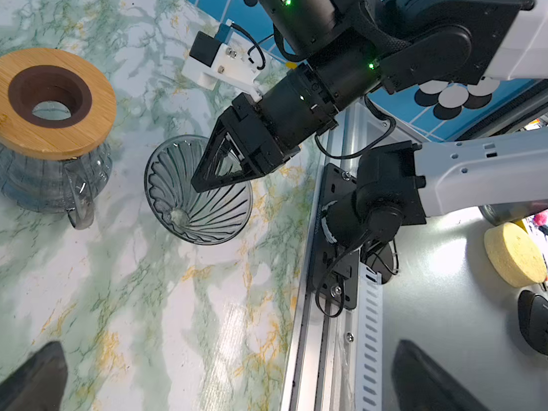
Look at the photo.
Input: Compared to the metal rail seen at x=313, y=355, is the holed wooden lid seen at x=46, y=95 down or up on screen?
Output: up
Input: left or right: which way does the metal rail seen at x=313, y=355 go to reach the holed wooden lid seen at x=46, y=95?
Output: left
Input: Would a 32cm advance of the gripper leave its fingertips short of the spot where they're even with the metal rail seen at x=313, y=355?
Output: no
